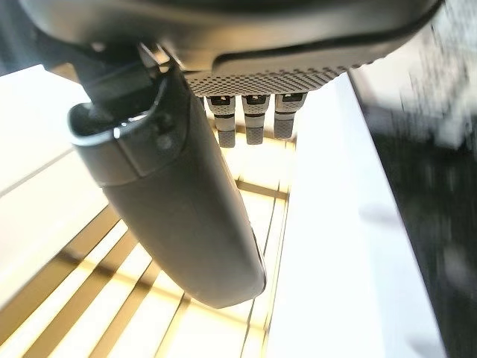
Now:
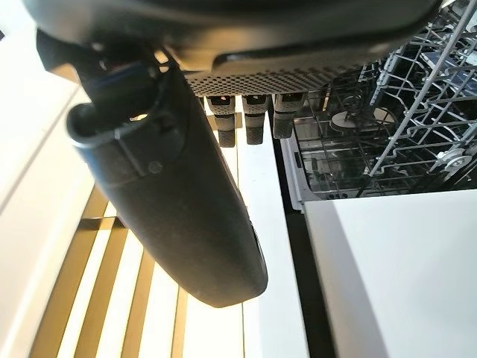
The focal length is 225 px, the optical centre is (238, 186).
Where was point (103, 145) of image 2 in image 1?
on the gripper
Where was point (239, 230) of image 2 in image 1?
on the gripper
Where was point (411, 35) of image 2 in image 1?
on the gripper
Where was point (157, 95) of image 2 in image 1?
on the gripper
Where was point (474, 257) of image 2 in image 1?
out of view
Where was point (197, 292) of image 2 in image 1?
on the gripper
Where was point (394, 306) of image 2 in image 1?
out of view
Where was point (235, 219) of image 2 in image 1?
on the gripper
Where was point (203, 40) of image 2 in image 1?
on the gripper
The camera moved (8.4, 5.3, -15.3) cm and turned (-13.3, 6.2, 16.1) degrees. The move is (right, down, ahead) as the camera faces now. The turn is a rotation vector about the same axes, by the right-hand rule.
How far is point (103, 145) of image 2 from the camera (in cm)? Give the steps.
In image 1: it moves with the camera, so can't triangulate
Estimated depth: about 4.7 cm
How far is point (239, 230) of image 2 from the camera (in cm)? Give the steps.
In image 1: it moves with the camera, so can't triangulate
Estimated depth: about 7.3 cm
